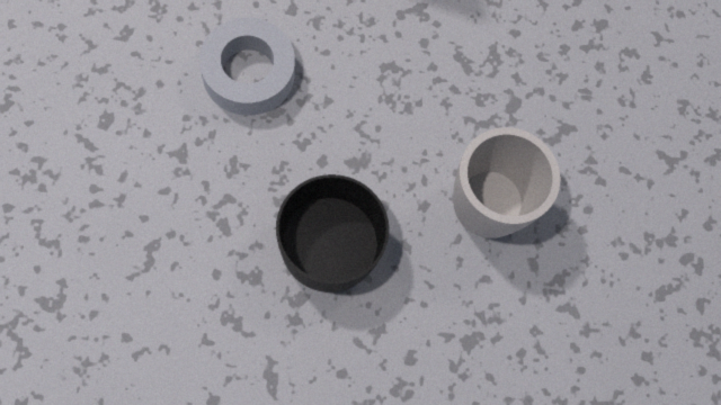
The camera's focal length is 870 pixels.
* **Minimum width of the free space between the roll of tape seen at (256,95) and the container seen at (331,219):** 2.4 inches
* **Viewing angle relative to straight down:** 18 deg
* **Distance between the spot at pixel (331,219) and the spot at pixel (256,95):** 3.4 inches
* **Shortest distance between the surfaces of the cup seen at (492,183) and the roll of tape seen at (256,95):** 4.5 inches
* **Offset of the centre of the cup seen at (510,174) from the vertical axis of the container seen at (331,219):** 3.9 inches
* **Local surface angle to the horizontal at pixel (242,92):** 0 deg
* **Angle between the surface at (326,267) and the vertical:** 90 deg
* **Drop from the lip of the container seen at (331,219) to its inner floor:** 1.3 inches
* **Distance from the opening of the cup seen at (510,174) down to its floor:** 1.9 inches
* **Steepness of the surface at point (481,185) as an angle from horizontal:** 0 deg
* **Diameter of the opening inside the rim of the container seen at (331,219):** 2.3 inches
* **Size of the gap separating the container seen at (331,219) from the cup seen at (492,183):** 1.6 inches
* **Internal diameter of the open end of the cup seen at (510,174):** 1.9 inches
